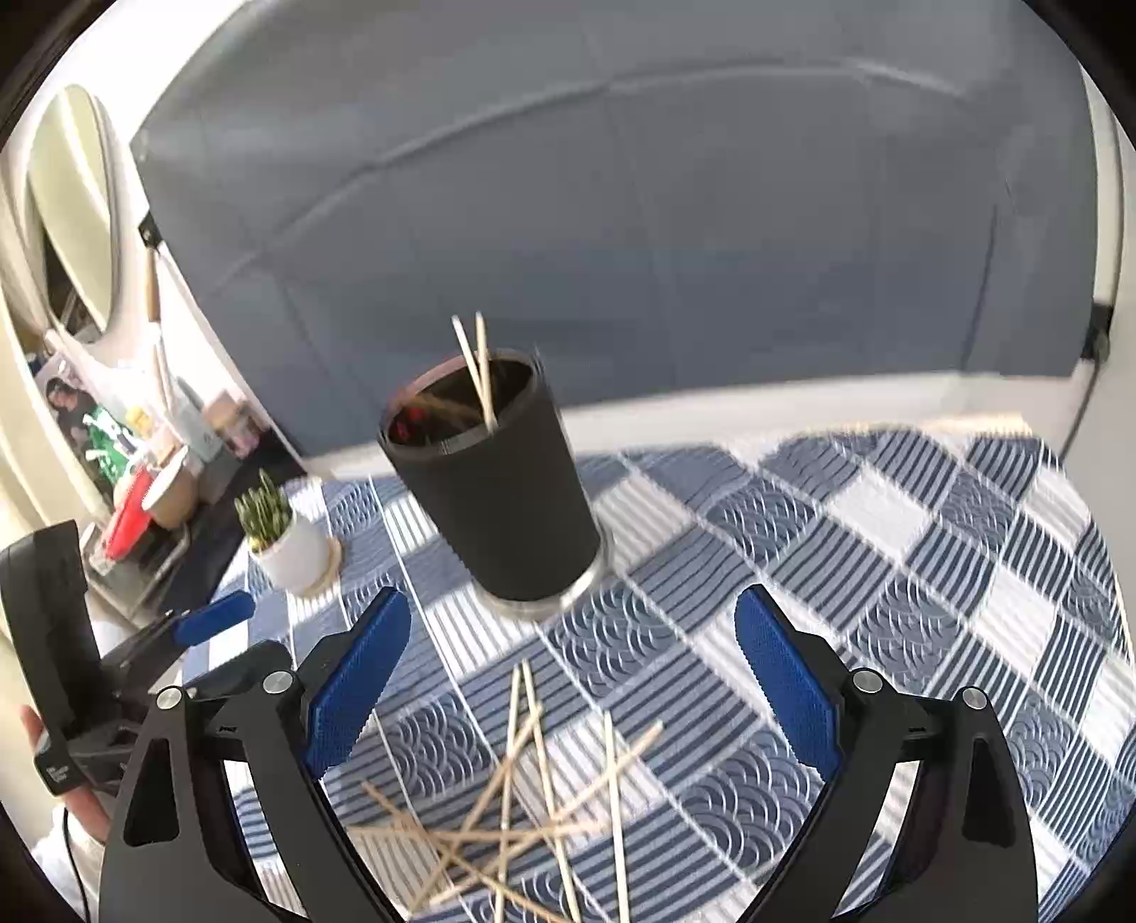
What width must the gripper clear to close on the black cup? Roughly is fine. Reply in plain English.

Looks like 93 millimeters.

how big is the black cup lengthwise
Roughly is fine. Reply in plain English.

around 179 millimeters

From where this photo was taken, how far away is the black cup? Roughly is fine. Reply in plain English.

Somewhere near 237 millimeters.

What distance is there between the small potted cactus at [290, 546] and the pale chopstick at [609, 732]? Roughly is fine. Reply in plain English.

It's about 326 millimeters.

